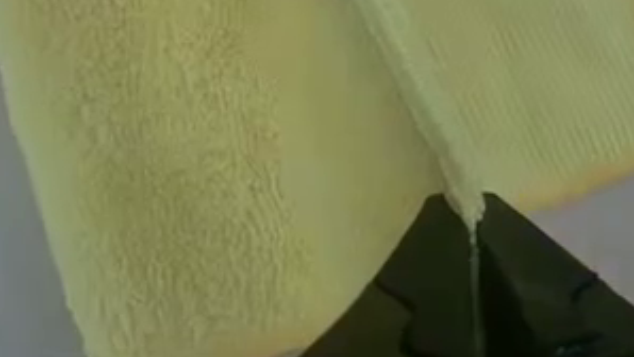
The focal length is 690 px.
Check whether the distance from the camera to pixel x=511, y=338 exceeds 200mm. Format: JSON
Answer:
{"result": false}
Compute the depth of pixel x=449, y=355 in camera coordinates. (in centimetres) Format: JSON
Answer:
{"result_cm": 6.1}
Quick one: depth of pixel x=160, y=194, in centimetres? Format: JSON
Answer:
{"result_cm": 16.4}
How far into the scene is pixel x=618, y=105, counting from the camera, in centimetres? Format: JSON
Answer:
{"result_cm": 15.3}
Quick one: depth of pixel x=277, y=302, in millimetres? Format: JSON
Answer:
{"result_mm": 161}
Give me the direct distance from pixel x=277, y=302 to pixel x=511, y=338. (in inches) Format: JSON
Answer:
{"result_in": 3.6}
